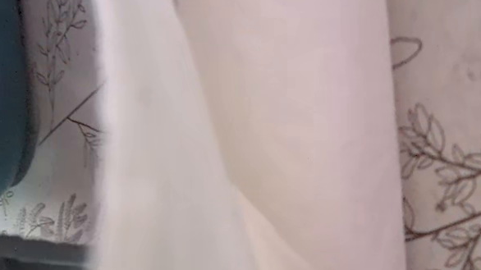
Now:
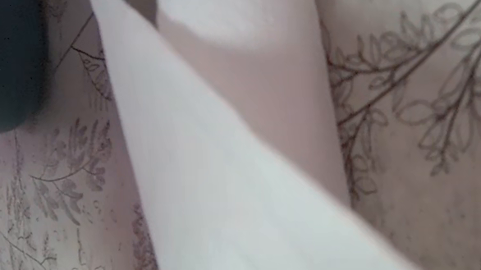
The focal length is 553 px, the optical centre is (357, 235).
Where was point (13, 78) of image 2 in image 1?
out of view
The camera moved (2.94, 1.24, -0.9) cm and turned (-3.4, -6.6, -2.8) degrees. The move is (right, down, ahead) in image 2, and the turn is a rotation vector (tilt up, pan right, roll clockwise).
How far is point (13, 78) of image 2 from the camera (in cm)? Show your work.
Same point in image 1: out of view, so can't triangulate
Estimated depth ≈ 20.2 cm
